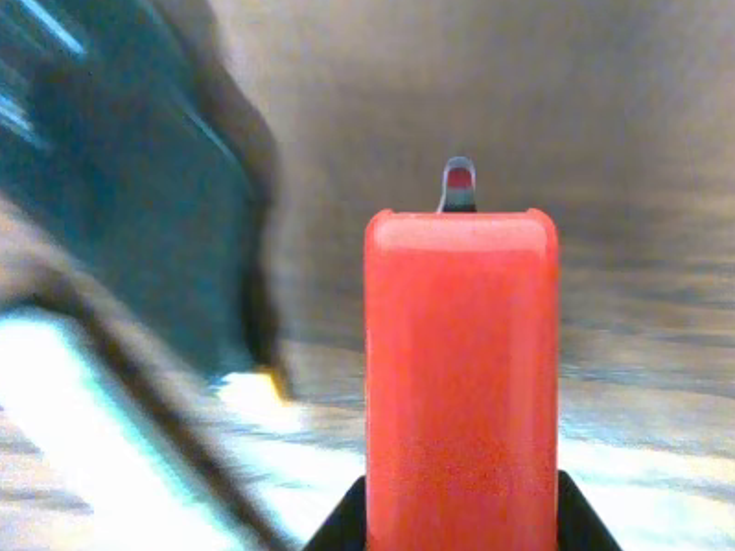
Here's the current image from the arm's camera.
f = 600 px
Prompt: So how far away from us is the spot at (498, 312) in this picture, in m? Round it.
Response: roughly 0.07 metres

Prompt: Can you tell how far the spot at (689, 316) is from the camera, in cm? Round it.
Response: roughly 12 centimetres

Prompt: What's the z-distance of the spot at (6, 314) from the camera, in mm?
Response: roughly 141 millimetres

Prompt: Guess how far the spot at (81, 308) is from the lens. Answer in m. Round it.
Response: roughly 0.14 metres

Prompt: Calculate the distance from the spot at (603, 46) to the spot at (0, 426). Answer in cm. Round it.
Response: roughly 15 centimetres

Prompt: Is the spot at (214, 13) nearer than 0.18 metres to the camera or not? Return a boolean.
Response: true

